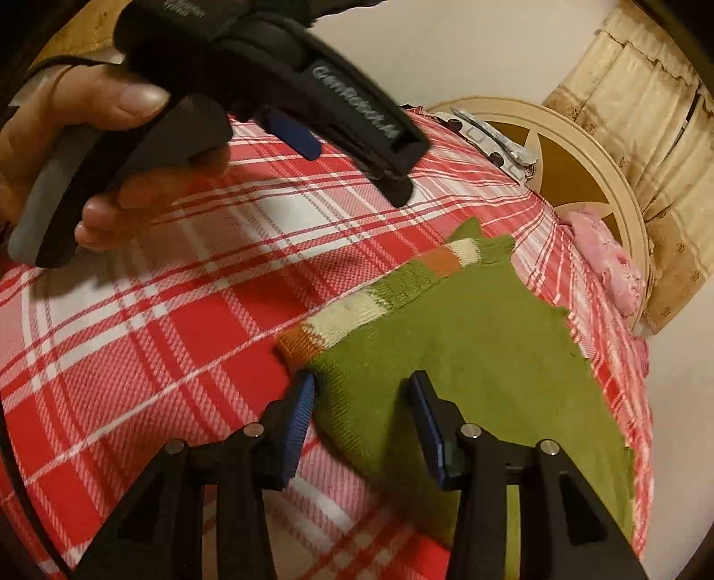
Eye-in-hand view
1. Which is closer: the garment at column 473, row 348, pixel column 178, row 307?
That's pixel column 178, row 307.
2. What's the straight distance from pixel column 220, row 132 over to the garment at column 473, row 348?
It comes to 18.1 cm.
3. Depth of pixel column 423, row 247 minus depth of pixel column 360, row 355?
Roughly 11.9 cm.
